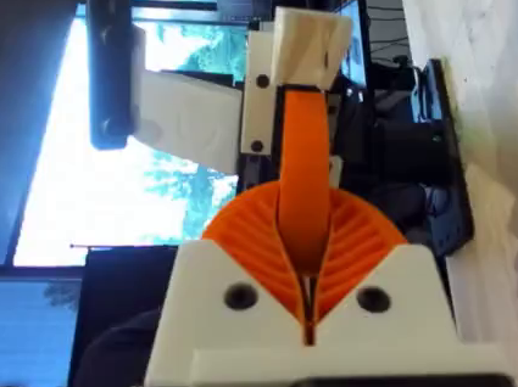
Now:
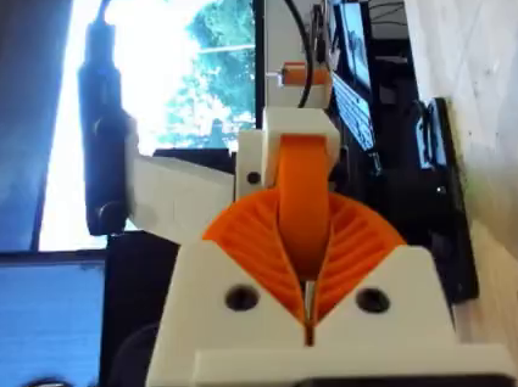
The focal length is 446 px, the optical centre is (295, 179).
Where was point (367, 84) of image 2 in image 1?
[361, 80]
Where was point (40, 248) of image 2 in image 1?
[15, 263]
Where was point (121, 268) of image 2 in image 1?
[98, 284]
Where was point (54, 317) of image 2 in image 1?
[24, 335]
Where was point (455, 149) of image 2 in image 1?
[450, 102]
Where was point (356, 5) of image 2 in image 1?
[353, 5]
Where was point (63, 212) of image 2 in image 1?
[44, 227]
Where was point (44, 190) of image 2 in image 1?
[24, 207]
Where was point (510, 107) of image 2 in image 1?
[505, 38]
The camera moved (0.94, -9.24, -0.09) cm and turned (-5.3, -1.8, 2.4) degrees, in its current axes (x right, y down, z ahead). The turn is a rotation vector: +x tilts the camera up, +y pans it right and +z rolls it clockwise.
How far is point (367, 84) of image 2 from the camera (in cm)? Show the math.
Same point in image 1: (361, 80)
Lens distortion: small
Corrected for the turn = (361, 80) rotated by (5.3, 1.8, -2.4) degrees = (372, 32)
Parallax in y = 32 − 84 = -52 px
Pixels from centre = 32 − 179 = -147 px
Depth = (focal length × move down − pixels from centre × move ahead) ÷ parallax = (446 × (-9.24) − (-147) × (-0.09)) ÷ (-52) = (-4121.04 − 13.23) ÷ (-52) = -4134.27 ÷ (-52) = 79.5 cm
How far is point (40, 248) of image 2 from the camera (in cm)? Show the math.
Same point in image 1: (15, 263)
Lens distortion: small
Corrected for the turn = (15, 263) rotated by (5.3, 1.8, -2.4) degrees = (41, 231)
Parallax in y = 231 − 248 = -17 px
Pixels from centre = 231 − 179 = 52 px
Depth = (focal length × move down − pixels from centre × move ahead) ÷ parallax = (446 × (-9.24) − 52 × (-0.09)) ÷ (-17) = (-4121.04 − (-4.68)) ÷ (-17) = -4116.36 ÷ (-17) = 242.1 cm
